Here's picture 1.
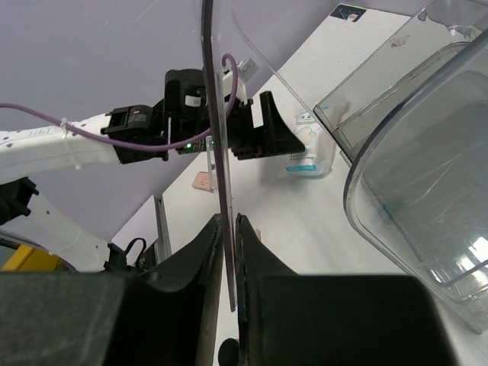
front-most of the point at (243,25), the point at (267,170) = the point at (267,170)
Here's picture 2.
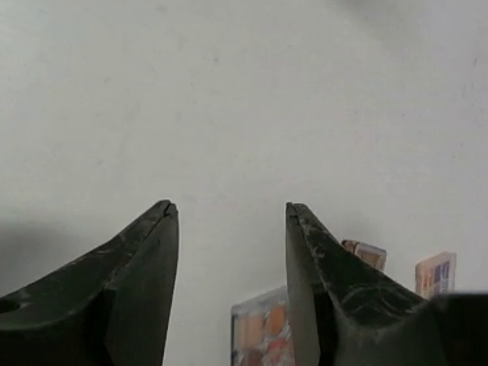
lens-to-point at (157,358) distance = 0.119 m
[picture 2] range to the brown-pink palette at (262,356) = 0.309 m
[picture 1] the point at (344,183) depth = 0.478 m
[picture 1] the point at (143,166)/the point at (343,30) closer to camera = the point at (343,30)
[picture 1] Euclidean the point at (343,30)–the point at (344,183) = 0.404 m
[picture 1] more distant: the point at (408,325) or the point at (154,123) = the point at (154,123)
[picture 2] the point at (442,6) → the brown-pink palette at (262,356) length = 0.351 m
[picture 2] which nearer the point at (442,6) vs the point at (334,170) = the point at (334,170)
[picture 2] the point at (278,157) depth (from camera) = 0.307 m
